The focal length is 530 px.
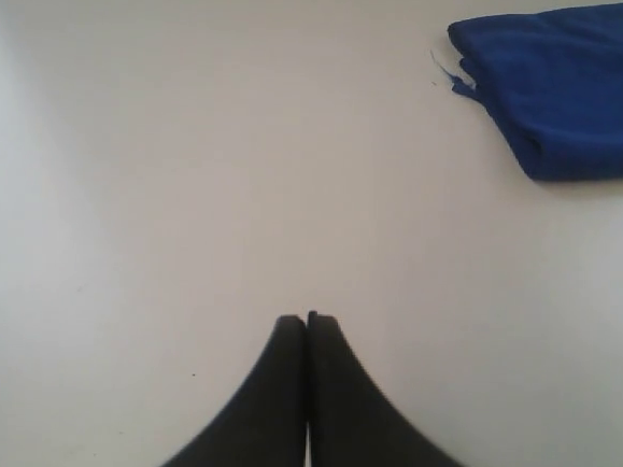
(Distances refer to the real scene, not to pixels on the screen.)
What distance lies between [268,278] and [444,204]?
0.11 m

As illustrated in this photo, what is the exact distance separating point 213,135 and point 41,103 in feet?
0.45

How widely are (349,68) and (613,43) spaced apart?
0.641 feet

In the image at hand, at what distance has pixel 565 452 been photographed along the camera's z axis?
8.52 inches

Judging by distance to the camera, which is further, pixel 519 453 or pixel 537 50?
pixel 537 50

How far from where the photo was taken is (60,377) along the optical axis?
240 mm

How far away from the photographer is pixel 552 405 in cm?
22.9

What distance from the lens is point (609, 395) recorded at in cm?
23.2

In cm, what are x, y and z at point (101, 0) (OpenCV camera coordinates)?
(-20.1, -22.4, 50.0)

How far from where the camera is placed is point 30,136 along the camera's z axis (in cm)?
35.7

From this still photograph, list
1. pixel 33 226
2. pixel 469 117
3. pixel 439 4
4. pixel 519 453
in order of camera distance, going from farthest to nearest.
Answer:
pixel 439 4
pixel 469 117
pixel 33 226
pixel 519 453

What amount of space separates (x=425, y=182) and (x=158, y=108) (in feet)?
0.65

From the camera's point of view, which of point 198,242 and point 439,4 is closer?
point 198,242

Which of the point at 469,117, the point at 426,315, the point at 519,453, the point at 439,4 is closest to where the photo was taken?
the point at 519,453

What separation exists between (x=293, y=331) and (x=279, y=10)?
43.6cm

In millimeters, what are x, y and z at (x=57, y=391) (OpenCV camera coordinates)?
(-112, 69, 236)

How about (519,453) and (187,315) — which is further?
(187,315)

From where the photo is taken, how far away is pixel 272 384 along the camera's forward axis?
0.09 metres

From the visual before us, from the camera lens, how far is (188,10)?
1.588ft

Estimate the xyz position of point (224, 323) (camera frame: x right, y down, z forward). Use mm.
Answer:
(-42, 43, 257)

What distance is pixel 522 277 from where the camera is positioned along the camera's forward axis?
0.27 metres

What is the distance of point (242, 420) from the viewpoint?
77mm

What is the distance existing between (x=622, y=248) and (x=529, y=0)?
11.40 inches
